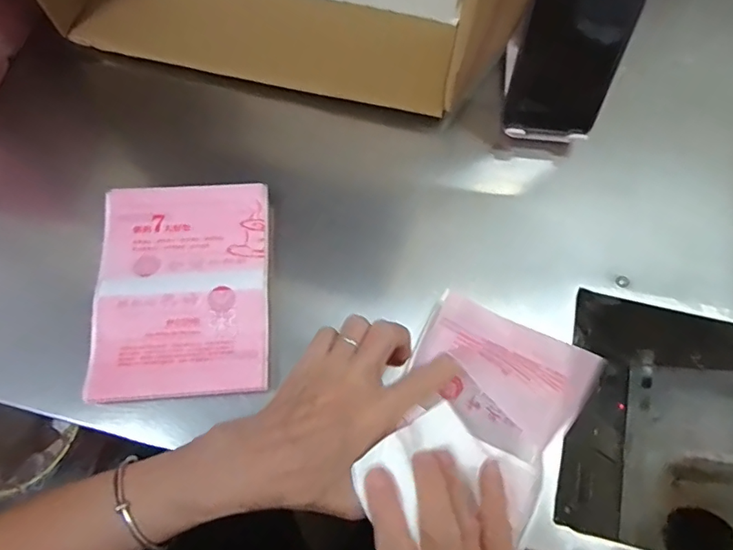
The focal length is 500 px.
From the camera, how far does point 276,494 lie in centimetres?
28.1

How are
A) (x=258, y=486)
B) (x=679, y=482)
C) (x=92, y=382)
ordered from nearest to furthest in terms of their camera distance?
1. (x=258, y=486)
2. (x=92, y=382)
3. (x=679, y=482)

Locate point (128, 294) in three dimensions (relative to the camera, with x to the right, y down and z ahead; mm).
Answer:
(-175, 14, 367)

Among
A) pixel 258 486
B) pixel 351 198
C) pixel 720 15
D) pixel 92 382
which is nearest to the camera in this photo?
pixel 258 486

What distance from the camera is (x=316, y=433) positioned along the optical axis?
0.294 metres

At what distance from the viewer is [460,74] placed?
1.323 ft

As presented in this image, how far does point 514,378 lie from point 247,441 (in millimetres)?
177

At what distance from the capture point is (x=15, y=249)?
830 millimetres

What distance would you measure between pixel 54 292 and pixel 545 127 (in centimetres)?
88.4

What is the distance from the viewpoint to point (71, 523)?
0.973 feet

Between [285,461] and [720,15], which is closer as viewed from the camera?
[285,461]

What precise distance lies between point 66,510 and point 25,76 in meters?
0.395

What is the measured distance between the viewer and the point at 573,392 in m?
0.332

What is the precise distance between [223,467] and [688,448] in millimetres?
434

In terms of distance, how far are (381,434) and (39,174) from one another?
506mm

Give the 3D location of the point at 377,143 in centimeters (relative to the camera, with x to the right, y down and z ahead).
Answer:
(1.6, -18.9, 72.9)

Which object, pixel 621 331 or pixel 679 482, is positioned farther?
pixel 621 331

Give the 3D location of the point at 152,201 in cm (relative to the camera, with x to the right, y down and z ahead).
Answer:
(-16.9, -5.7, 39.5)

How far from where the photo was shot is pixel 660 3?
52.3 cm

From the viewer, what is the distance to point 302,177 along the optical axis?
744 millimetres

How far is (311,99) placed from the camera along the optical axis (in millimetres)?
476

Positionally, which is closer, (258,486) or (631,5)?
(258,486)

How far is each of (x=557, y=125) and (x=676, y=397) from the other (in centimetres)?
29.4
